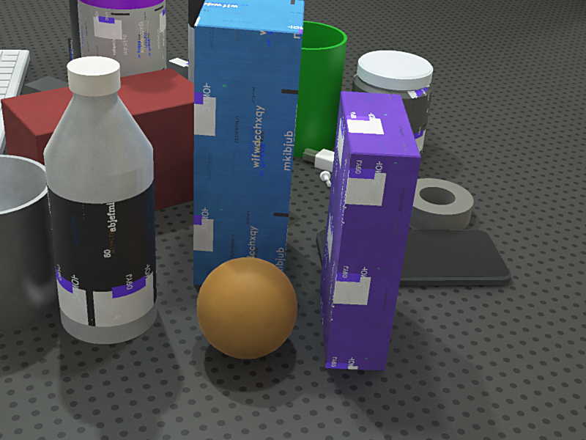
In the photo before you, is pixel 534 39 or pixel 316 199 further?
pixel 534 39

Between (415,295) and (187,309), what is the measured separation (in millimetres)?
173

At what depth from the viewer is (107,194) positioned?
481 mm

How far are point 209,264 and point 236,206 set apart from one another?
2.15 inches

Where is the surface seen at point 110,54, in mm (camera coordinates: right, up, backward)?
(-158, 143, -694)

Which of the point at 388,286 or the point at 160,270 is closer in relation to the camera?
the point at 388,286

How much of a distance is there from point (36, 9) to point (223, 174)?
700 mm

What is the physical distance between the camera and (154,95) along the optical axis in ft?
2.181

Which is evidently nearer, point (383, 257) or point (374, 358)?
point (383, 257)

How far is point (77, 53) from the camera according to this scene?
2.643 feet

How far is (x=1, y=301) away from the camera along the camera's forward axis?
1.754ft

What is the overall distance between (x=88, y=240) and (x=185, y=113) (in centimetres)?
19.6

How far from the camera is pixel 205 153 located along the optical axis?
544mm

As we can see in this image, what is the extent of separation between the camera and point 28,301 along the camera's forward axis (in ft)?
1.790

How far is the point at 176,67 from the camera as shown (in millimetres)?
868

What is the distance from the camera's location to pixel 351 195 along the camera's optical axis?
0.464 m

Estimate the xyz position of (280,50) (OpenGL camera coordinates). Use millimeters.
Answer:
(-8, 106, -505)
